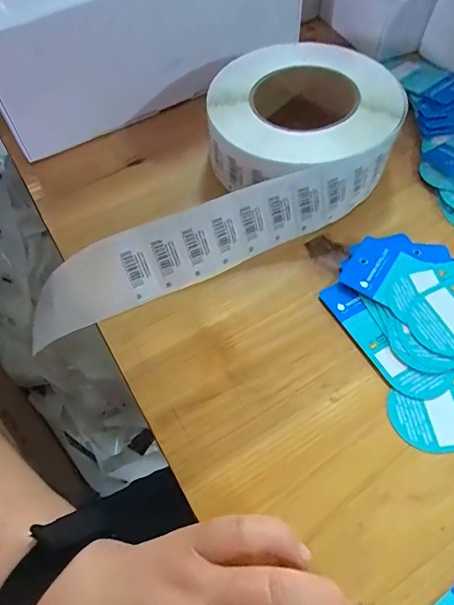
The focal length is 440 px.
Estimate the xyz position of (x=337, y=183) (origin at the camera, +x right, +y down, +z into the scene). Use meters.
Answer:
(0.077, -0.083, 0.306)

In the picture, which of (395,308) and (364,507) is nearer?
(364,507)

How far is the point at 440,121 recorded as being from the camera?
0.371 m

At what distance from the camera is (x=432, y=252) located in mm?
311

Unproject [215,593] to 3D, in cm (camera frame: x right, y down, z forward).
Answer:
(-0.5, 12.7, 19.0)

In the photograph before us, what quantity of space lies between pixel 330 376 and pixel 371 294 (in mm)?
64

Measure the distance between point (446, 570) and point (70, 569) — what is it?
7.36 inches

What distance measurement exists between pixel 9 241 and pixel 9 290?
0.557 ft

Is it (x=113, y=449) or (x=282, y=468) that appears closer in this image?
(x=282, y=468)

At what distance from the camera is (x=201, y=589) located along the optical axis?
0.193 metres

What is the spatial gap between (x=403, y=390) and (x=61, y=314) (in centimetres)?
22.4

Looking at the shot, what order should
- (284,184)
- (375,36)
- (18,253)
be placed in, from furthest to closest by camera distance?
(18,253)
(375,36)
(284,184)

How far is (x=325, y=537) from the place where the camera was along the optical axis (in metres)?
0.225

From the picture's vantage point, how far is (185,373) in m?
0.270

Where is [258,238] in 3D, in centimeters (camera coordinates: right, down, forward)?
(2.3, -4.5, 31.1)

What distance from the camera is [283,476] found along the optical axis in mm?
241

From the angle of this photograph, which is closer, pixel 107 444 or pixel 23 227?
pixel 107 444

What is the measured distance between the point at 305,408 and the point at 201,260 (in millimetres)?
119

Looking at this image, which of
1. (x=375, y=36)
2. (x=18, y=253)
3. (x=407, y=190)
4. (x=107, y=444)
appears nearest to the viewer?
(x=407, y=190)

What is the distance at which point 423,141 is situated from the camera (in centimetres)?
36.8

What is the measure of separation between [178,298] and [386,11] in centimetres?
32.8

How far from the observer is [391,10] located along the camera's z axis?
391mm

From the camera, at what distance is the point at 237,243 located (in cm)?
30.7
